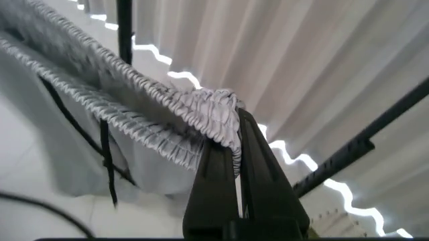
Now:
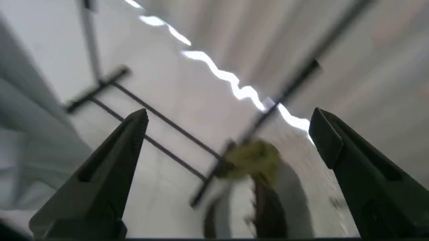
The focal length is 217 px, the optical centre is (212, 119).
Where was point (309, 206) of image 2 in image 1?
out of view
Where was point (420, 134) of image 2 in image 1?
out of view
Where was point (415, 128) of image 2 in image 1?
out of view
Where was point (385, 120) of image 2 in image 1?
out of view
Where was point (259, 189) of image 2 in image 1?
out of view
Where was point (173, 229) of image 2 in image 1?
out of view
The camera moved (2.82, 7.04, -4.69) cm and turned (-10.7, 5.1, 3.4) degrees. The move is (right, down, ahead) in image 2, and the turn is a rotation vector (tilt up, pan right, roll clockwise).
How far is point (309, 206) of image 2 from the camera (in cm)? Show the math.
Match in image 1: out of view, so can't triangulate
Depth by eye ≈ 78.2 cm
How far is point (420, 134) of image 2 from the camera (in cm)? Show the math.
Match in image 1: out of view, so can't triangulate
Depth by eye ≈ 108.8 cm
